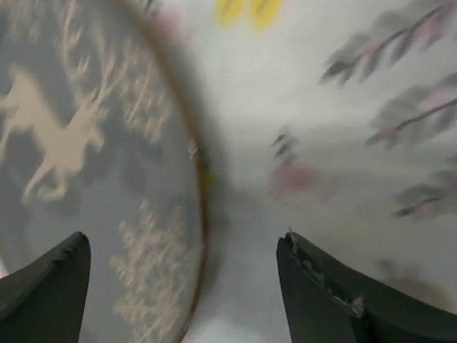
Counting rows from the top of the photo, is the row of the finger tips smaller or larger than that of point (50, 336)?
Smaller.
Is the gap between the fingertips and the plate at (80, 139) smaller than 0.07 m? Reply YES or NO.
NO.
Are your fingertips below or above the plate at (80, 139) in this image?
Below.
